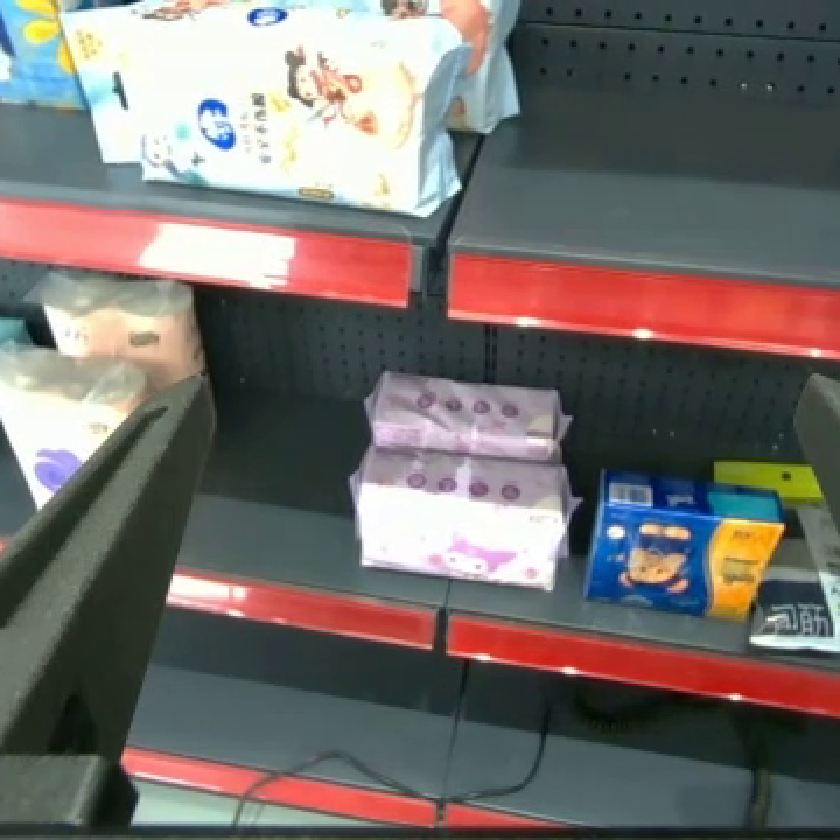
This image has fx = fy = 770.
Q1. How far off is the blue box from whoever took this picture?
A1. 692 millimetres.

Q2. What's the minimum gripper opening that fits around the blue box?
A2. 160 millimetres.

